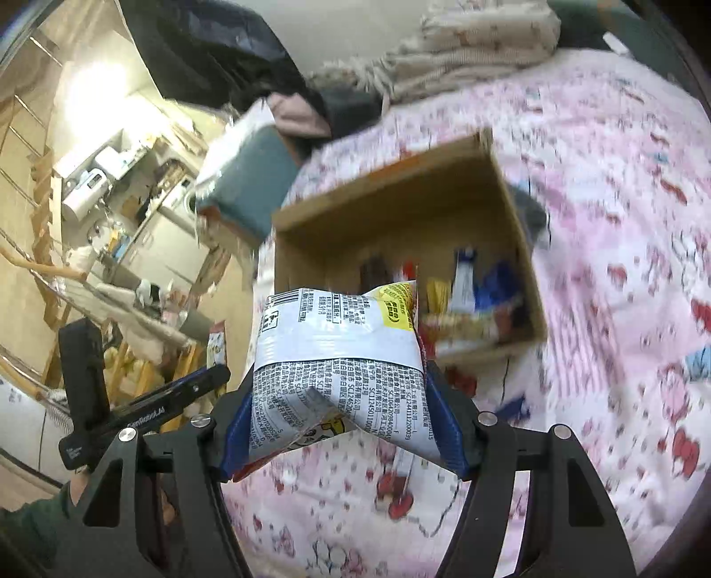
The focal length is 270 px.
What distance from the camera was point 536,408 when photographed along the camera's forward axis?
20.4 centimetres

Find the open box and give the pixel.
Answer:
[511,222]

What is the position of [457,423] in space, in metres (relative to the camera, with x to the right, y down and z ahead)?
(0.033, 0.038, 0.069)

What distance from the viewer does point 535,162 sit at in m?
0.33

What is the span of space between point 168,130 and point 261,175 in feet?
9.28

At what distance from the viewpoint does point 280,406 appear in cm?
7.9

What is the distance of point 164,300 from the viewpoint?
2.05 m

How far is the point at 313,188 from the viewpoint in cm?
70.8

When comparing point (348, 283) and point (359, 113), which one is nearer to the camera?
point (348, 283)

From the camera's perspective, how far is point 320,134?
2.912ft

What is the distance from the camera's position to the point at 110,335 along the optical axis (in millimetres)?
1824

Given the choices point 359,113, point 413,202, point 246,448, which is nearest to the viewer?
point 246,448

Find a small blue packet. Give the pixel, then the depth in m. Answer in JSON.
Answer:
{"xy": [515, 407], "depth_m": 0.214}

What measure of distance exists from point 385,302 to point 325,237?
11.05 inches

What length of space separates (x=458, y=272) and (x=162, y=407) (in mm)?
300

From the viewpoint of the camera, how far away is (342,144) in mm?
822

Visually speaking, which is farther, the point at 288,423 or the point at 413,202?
the point at 413,202

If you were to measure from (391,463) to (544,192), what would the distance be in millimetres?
415

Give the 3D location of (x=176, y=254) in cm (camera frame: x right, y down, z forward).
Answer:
(-170.9, -42.2, 239.0)
